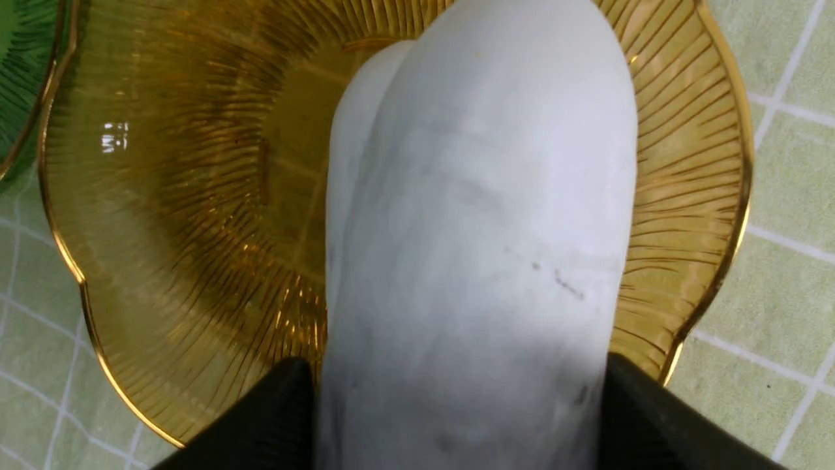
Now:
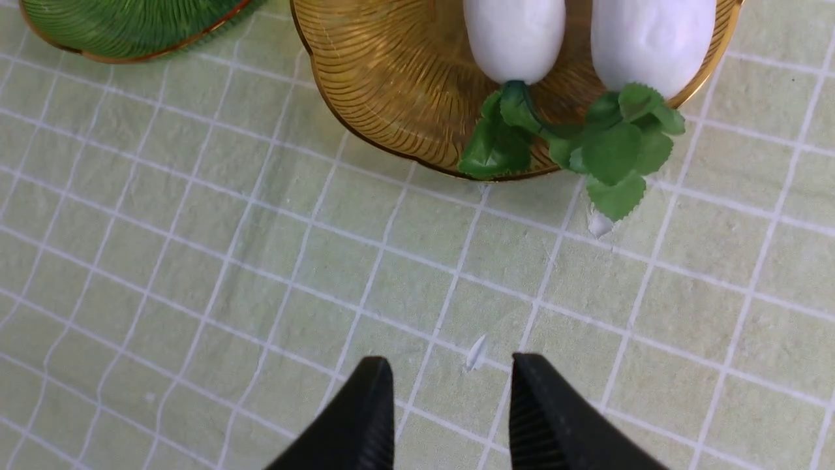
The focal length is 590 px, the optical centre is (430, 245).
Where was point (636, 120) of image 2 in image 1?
out of view
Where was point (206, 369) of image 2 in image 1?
out of view
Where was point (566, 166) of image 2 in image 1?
out of view
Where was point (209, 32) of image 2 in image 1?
out of view
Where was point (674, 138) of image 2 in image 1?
hidden
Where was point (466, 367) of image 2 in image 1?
out of view
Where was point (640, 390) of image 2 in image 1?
out of view
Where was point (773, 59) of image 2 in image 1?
[743, 347]
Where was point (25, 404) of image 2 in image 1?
out of view
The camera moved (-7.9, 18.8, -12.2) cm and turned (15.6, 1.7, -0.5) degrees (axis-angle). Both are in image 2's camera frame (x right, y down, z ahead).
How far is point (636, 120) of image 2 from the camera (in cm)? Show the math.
Same point in image 1: out of view, so can't triangulate
Estimated depth ≈ 27.1 cm
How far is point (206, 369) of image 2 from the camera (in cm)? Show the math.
Same point in image 1: out of view, so can't triangulate
Estimated depth ≈ 37.2 cm
